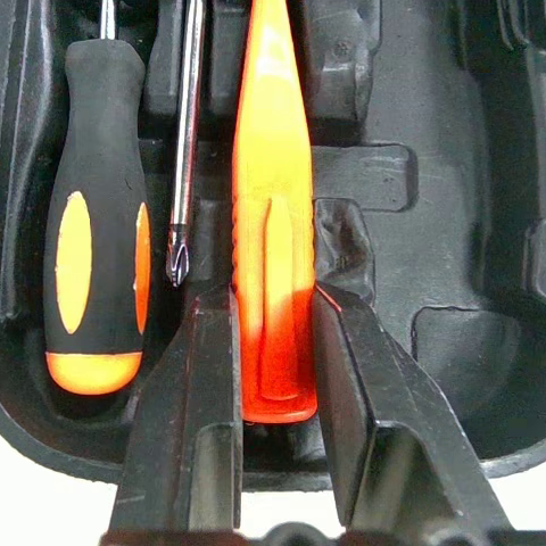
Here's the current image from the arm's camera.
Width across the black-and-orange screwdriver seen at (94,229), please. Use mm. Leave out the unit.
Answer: 21
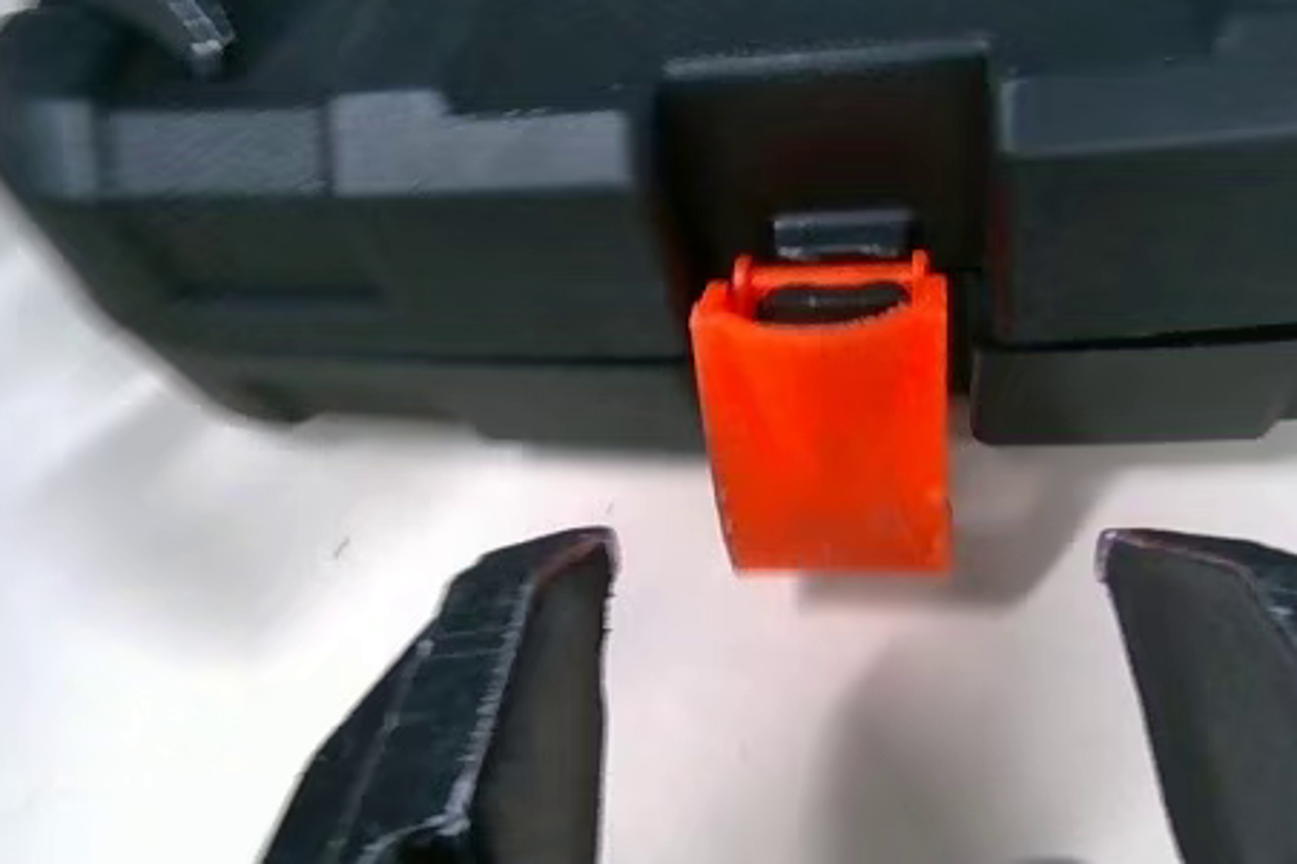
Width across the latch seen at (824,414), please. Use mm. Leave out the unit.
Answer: 27
